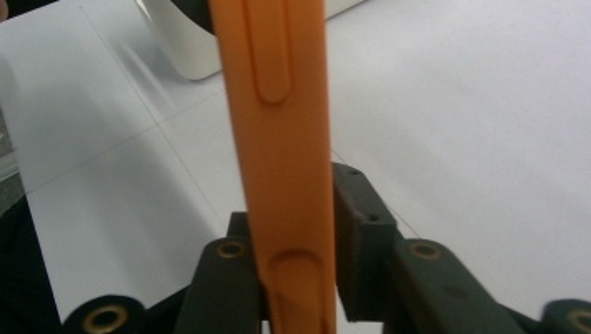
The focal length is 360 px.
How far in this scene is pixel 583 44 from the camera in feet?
0.999

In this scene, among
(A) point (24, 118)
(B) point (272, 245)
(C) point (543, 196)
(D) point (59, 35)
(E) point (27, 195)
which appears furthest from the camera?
(D) point (59, 35)

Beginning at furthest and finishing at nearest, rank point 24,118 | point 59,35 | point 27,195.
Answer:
1. point 59,35
2. point 24,118
3. point 27,195

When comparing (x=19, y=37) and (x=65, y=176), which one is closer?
(x=65, y=176)

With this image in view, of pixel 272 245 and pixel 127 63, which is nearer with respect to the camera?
pixel 272 245

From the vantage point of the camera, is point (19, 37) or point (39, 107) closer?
point (39, 107)

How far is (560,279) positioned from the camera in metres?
0.200

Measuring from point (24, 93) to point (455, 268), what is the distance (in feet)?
1.241

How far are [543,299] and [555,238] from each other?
0.039 metres

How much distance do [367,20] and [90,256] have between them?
11.78 inches

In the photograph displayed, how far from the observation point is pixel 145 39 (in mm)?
349

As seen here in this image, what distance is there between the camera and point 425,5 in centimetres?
34.9

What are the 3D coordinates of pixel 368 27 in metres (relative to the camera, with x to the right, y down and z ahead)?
(0.065, -0.126, 0.335)

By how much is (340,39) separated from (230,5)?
29.8cm

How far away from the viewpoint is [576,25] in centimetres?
31.8

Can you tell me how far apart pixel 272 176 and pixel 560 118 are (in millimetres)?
278

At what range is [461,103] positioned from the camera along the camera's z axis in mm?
277

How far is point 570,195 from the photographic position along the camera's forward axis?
0.228m

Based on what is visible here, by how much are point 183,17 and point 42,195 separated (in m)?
0.165

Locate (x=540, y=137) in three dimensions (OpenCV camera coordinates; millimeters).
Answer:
(165, -20, 255)

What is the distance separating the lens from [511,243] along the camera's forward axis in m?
0.213

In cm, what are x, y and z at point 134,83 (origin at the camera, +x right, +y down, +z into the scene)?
(-14.3, -7.4, 31.2)

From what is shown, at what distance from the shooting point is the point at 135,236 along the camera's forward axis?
227 mm
